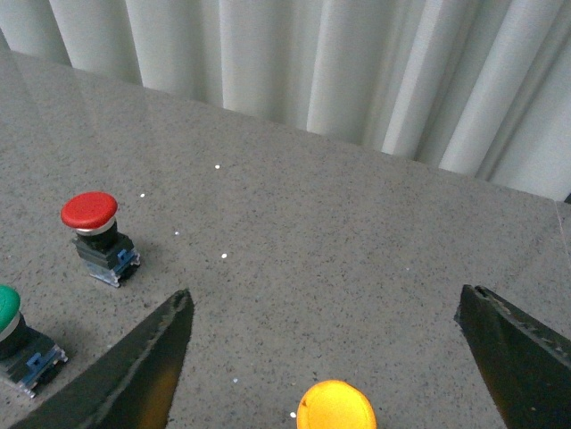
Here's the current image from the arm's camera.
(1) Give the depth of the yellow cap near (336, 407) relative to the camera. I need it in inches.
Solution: 6.9 inches
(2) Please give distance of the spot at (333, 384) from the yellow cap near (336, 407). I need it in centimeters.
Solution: 1.1 centimeters
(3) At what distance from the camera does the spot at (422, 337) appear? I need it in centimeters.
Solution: 29.4 centimeters
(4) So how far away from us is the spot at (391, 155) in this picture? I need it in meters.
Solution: 0.505 meters
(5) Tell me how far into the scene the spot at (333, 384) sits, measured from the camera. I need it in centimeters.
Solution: 18.3 centimeters
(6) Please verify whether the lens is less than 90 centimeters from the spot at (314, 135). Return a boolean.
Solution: true
